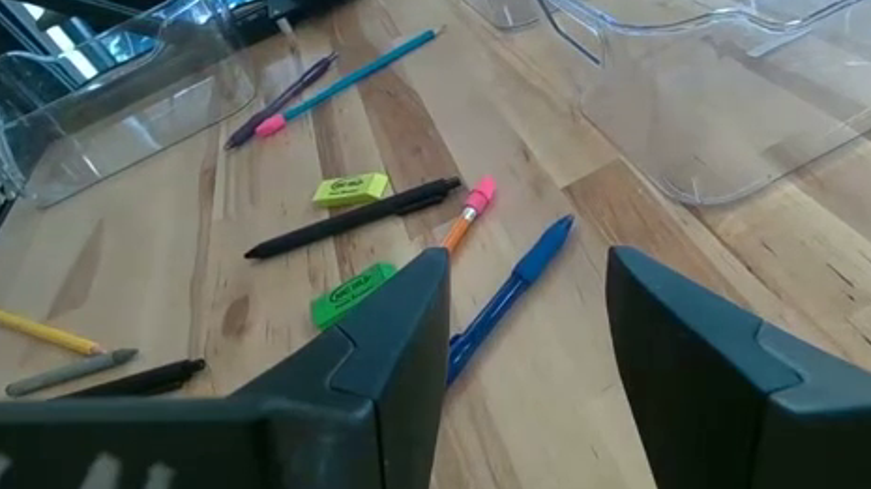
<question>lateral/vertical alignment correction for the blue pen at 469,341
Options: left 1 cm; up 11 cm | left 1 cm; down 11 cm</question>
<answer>left 1 cm; down 11 cm</answer>
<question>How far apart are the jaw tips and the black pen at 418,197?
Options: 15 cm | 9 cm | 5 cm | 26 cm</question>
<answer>26 cm</answer>
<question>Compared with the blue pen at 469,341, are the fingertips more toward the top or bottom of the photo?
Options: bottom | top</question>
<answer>top</answer>
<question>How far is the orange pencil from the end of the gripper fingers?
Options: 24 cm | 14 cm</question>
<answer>24 cm</answer>
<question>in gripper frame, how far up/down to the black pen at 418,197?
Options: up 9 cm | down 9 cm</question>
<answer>down 9 cm</answer>
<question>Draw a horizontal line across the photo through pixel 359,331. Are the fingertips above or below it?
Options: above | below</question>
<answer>above</answer>
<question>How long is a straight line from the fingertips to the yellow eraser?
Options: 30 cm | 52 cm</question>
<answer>30 cm</answer>
